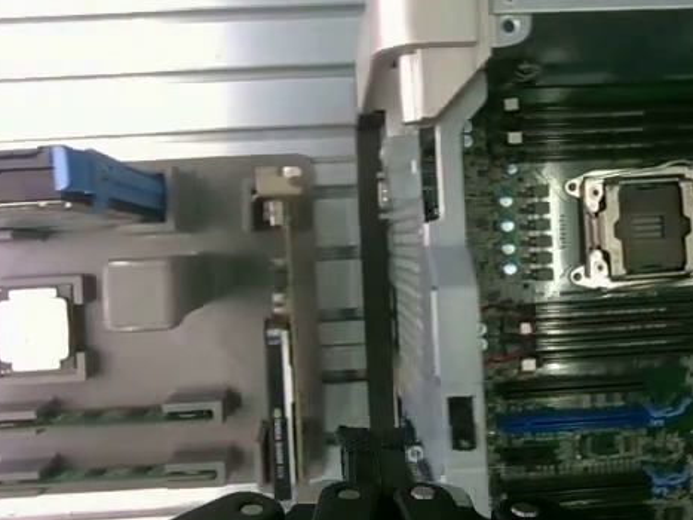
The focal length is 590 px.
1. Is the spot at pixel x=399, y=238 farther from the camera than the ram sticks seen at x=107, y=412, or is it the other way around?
the ram sticks seen at x=107, y=412
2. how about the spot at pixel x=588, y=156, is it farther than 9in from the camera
yes
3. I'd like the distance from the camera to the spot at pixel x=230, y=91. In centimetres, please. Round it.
38cm
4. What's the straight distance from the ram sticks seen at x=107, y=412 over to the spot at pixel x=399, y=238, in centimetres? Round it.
22cm
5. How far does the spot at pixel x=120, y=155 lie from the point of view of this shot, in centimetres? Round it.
37cm
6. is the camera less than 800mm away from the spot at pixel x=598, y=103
yes
